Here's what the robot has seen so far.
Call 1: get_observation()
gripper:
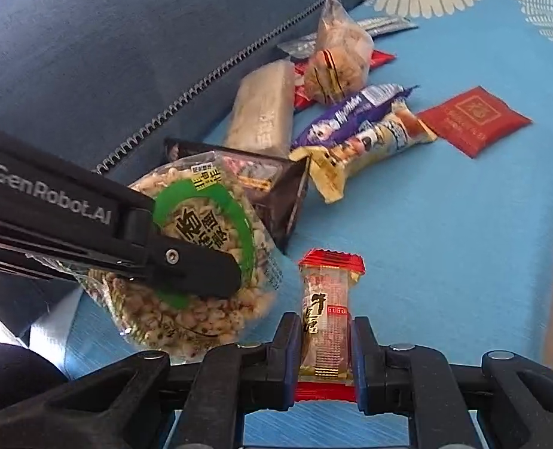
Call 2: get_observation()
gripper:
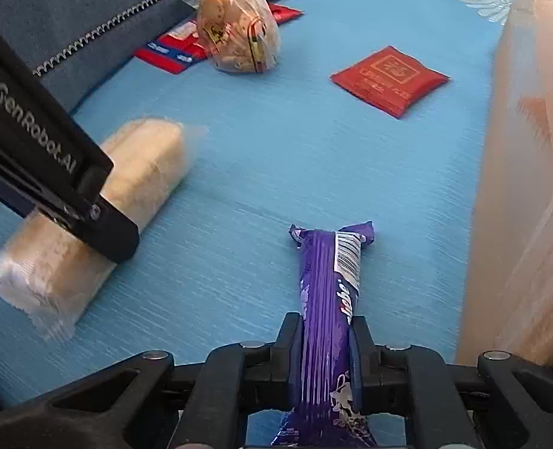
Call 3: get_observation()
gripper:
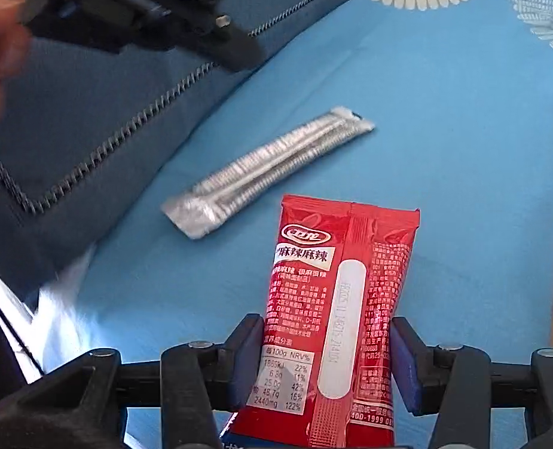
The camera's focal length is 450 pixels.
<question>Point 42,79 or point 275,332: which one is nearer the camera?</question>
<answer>Point 275,332.</answer>
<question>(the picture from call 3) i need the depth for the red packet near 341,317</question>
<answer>~134 millimetres.</answer>
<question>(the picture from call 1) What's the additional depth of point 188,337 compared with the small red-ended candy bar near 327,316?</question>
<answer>~41 millimetres.</answer>
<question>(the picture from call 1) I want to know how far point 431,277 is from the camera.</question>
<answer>~225 millimetres.</answer>
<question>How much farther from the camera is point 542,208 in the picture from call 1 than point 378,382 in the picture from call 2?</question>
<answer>159 millimetres.</answer>
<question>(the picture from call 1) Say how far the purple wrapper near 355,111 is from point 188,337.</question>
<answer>~200 millimetres.</answer>
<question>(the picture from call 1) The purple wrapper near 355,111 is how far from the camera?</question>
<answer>~303 millimetres.</answer>
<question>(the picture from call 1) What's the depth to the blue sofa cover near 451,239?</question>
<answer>~241 millimetres.</answer>
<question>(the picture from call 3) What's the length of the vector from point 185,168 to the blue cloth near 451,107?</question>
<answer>~216 millimetres.</answer>
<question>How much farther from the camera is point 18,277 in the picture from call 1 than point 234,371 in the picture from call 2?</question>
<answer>138 millimetres.</answer>
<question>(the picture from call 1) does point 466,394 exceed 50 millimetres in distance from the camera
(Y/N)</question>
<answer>Y.</answer>
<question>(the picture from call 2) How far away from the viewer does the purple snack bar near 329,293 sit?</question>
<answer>~142 millimetres.</answer>
